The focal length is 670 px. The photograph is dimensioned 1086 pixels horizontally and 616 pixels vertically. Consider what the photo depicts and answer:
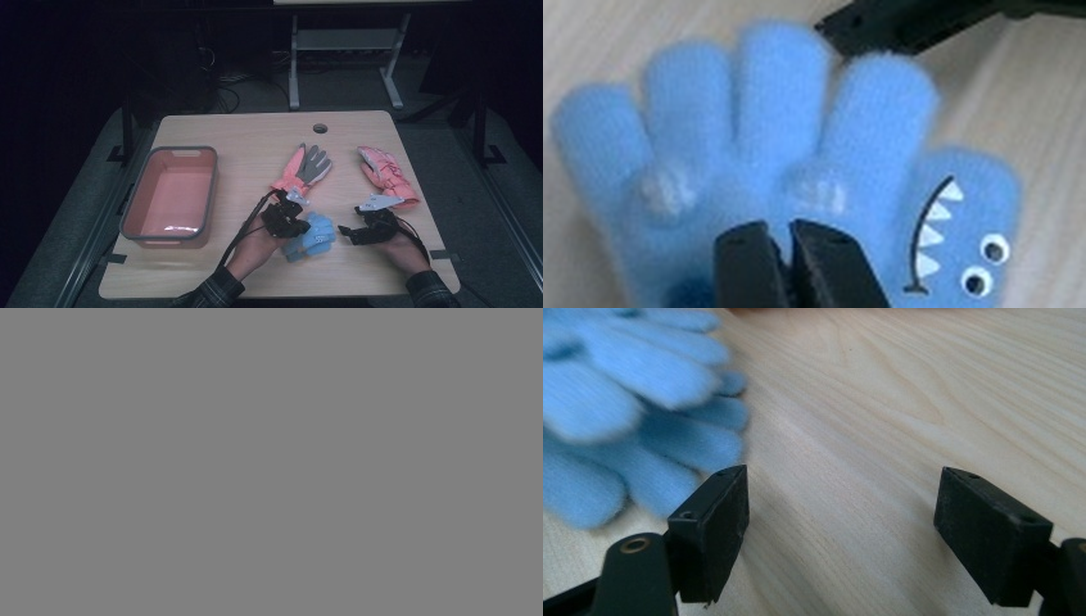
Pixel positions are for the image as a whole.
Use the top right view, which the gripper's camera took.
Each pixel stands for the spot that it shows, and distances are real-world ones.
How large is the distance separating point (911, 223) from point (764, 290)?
0.157 feet

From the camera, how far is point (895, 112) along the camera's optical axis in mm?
131

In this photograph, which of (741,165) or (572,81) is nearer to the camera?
(741,165)

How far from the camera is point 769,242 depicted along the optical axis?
9.6 centimetres

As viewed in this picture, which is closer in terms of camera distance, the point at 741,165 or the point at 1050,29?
the point at 741,165

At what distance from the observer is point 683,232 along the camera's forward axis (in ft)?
0.350

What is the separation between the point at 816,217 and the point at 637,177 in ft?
0.100

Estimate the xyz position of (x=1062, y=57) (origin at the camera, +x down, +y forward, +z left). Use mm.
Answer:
(-29, 225, -76)

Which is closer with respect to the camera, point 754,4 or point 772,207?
point 772,207

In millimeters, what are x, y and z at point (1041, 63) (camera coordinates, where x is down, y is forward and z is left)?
(-27, 221, -68)

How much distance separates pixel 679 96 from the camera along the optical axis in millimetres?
121

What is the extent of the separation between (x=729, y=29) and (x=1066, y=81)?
10.5cm

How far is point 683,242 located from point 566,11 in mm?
106

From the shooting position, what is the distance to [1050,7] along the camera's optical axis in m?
0.173

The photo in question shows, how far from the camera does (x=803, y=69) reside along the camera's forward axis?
0.422ft

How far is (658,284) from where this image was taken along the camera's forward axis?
0.103 metres

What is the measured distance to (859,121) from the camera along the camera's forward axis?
4.98 inches

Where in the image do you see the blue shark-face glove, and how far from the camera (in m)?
(785, 161), 0.118 m
